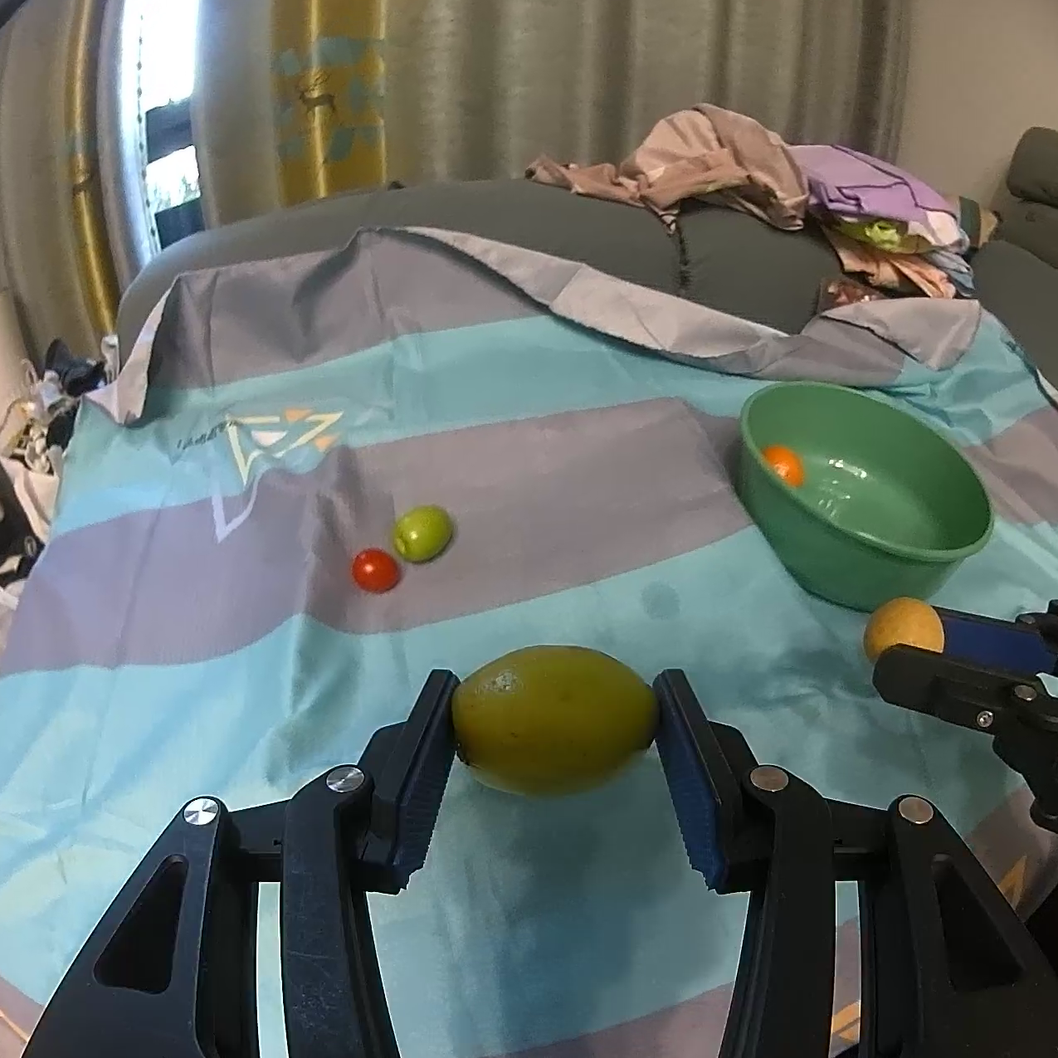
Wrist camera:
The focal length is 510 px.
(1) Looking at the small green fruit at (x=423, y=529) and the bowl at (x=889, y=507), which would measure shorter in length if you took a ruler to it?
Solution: The small green fruit.
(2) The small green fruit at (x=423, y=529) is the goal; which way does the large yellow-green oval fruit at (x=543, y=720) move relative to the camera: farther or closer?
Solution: Farther.
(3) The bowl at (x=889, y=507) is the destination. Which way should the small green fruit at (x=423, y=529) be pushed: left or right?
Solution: Right.
